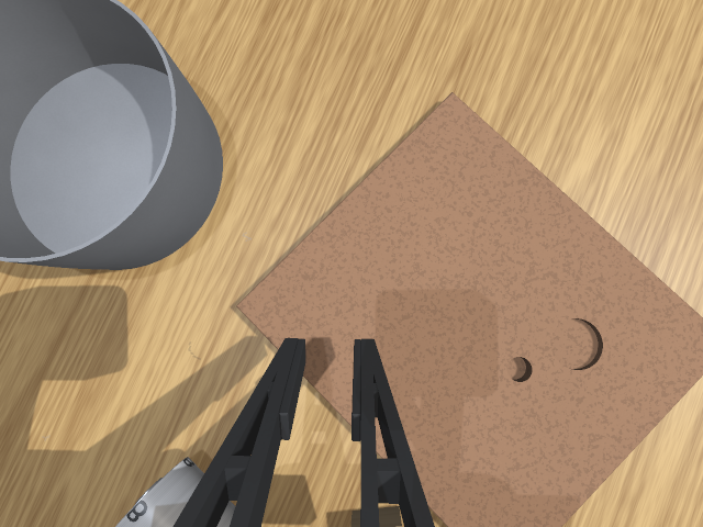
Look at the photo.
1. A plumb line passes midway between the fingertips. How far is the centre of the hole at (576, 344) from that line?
About 4 in
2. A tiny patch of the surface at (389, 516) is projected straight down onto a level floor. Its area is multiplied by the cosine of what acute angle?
About 90 deg
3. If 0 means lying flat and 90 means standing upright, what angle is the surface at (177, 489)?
About 55 deg
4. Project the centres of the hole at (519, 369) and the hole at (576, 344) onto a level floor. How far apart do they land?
About 1 in
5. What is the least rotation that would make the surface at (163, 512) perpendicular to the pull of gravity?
About 28 deg
